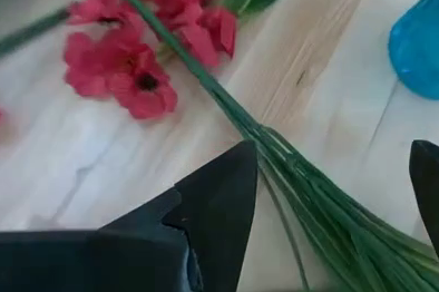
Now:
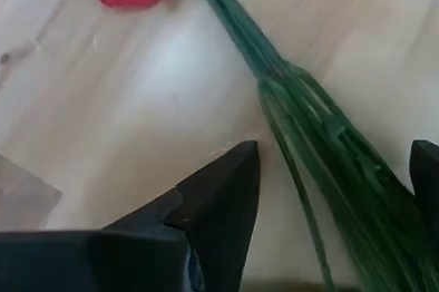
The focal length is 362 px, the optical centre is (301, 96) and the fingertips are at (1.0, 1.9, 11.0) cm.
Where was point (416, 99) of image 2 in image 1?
[331, 170]
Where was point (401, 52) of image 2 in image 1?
[319, 144]
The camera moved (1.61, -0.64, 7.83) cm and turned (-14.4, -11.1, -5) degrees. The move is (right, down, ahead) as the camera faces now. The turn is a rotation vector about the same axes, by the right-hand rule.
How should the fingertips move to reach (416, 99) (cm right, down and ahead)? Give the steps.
Same point in image 1: (331, 170)
Lens distortion: small
Without the rotation = (331, 170) rotated by (14.4, 11.1, 5) degrees = (400, 84)
Disparity in x = 400 − 416 = -16 px
Pixels from centre = 400 − 301 = 99 px
Depth = (focal length × move right − pixels from centre × move ahead) ÷ disparity = (362 × 1.61 − 99 × 7.83) ÷ (-16) = (582.82 − 775.17) ÷ (-16) = -192.35 ÷ (-16) = 12.0 cm
Right of the camera = (x − centre x) × depth ÷ focal length = (416 − 301) × 12.0 ÷ 362 = 3.8 cm
Down from the camera = (y − centre y) × depth ÷ focal length = (99 − 96) × 12.0 ÷ 362 = 0.1 cm
From the fingertips = (right, down, depth) − fingertips = (3.8, 0.1, 12.0) − (1.0, 1.9, 11.0) = (2.8, -1.8, 1.0) cm
Between the fingers? no
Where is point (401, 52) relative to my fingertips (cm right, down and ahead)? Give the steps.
Same point in image 1: (319, 144)
Lens distortion: small, but there's too little parallax to triangulate reliably
Depth ≈ 11.2 cm
Right of the camera = (x − centre x) × depth ÷ focal length = (401 − 301) × 11.2 ÷ 362 = 3.1 cm
Down from the camera = (y − centre y) × depth ÷ focal length = (52 − 96) × 11.2 ÷ 362 = -1.4 cm
From the fingertips = (right, down, depth) − fingertips = (3.1, -1.4, 11.2) − (1.0, 1.9, 11.0) = (2.1, -3.3, 0.2) cm
Between the fingers? no
